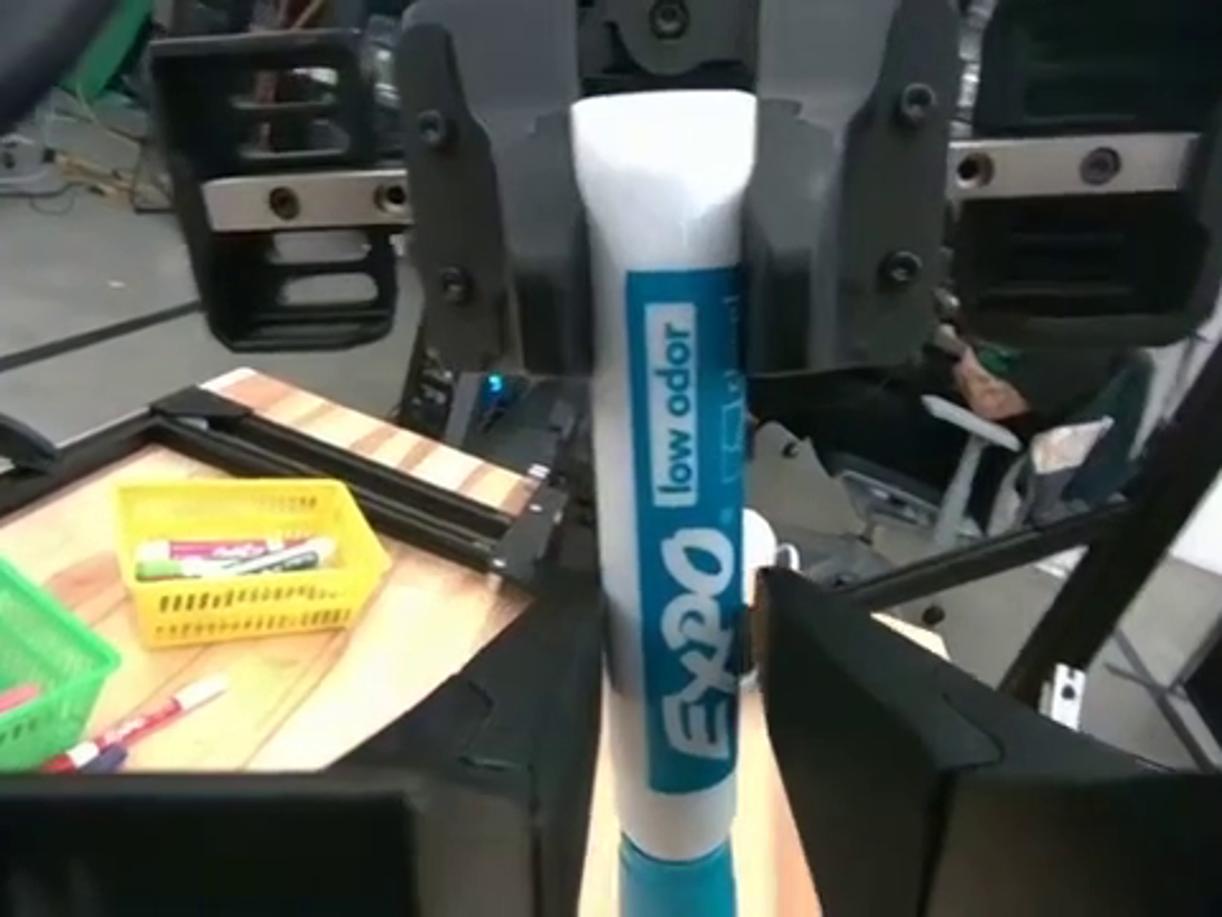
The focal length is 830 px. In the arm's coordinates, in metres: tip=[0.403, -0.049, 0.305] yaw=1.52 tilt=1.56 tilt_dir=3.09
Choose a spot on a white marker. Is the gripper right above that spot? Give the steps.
White marker: pixel (668, 510)
Where the gripper would land: (687, 609)
Offset right in the image ≈ -0.008 m
Offset up in the image ≈ -0.010 m (measured parallel to the ground, though from here the point appears above the landing spot)
Image right, in the arm's axes = (cos(yaw), sin(yaw)) = (cos(1.52), sin(1.52)) = (0.051, 0.999)
Image up, in the arm's axes = (-sin(yaw), cos(yaw)) = (-0.999, 0.051)
Move = offset right · image right + offset up · image up = -0.008 · (0.051, 0.999) + (-0.010) · (-0.999, 0.051) = (0.010, -0.009) m
New position = tip + move = (0.403, -0.049) + (0.010, -0.009) = (0.413, -0.058) m
Distance to move = √(0.010² + (-0.009)²) = 0.013 m
Lined up (within 0.02 m)? 0.013 < 0.02, so yes
